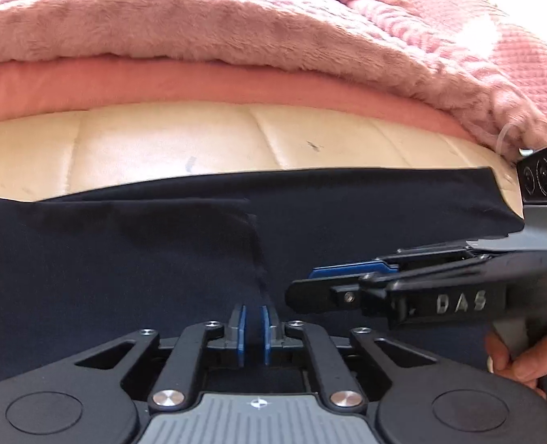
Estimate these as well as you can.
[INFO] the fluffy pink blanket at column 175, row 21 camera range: 30.9 centimetres
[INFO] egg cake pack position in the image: Egg cake pack not visible
